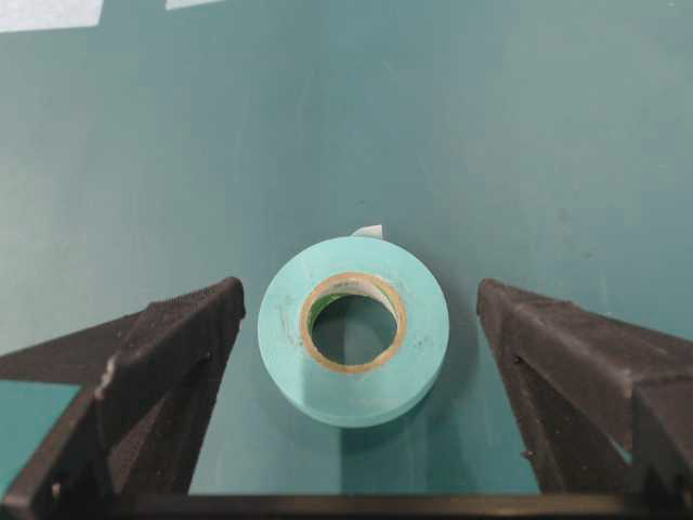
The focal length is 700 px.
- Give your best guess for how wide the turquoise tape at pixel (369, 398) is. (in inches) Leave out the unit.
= 2.1
